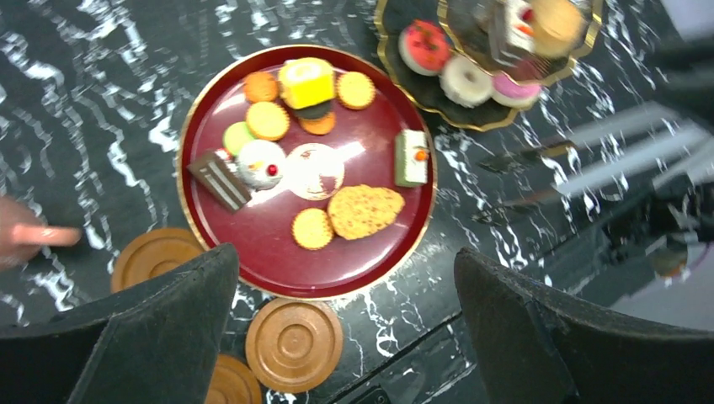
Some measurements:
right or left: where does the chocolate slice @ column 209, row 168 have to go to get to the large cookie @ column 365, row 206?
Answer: Right.
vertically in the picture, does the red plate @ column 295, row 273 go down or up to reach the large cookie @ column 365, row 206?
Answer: Up.
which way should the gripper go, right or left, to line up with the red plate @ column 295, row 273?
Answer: Left.
